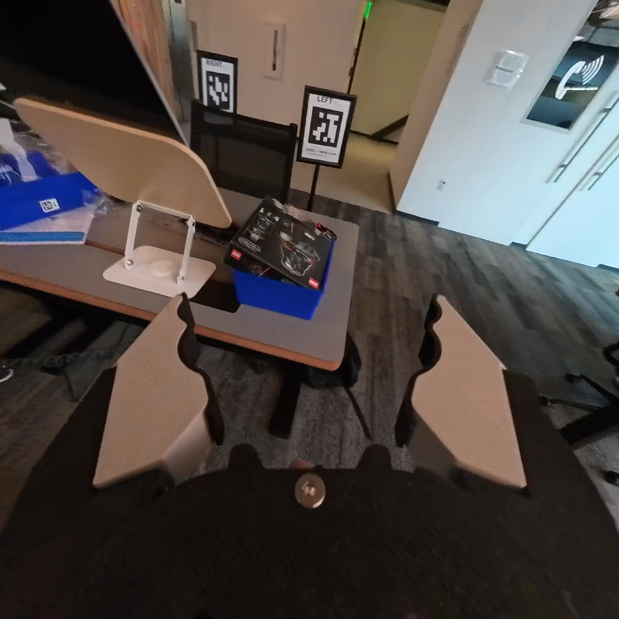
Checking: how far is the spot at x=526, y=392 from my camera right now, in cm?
7.5 centimetres
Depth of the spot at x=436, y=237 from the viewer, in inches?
120.8 inches
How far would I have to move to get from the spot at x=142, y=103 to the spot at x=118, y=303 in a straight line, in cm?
40.3 centimetres
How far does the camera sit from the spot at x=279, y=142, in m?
1.085 metres
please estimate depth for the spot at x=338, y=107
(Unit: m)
1.240 metres
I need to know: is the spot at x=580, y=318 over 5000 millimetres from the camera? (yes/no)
no
